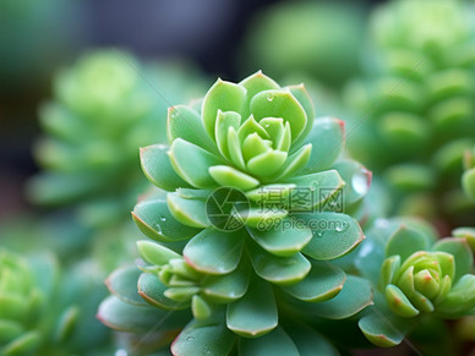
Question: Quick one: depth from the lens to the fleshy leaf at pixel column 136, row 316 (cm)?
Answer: 18.4 centimetres

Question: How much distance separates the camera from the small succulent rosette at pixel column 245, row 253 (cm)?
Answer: 18.0 centimetres

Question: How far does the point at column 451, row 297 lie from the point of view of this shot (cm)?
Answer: 17.6 centimetres

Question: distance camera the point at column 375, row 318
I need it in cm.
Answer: 17.6 centimetres

